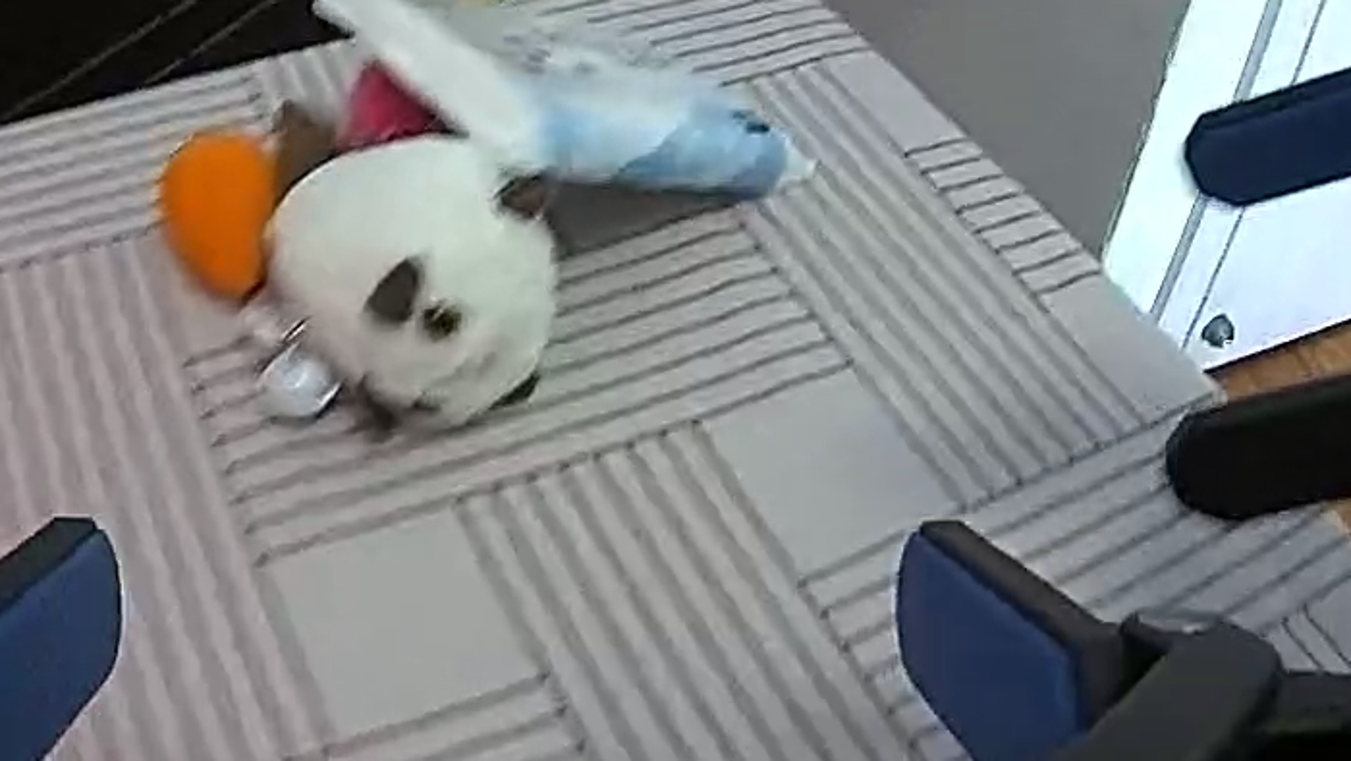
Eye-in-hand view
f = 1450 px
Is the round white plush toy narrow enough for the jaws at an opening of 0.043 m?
No.

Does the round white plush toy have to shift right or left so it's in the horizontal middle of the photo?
right

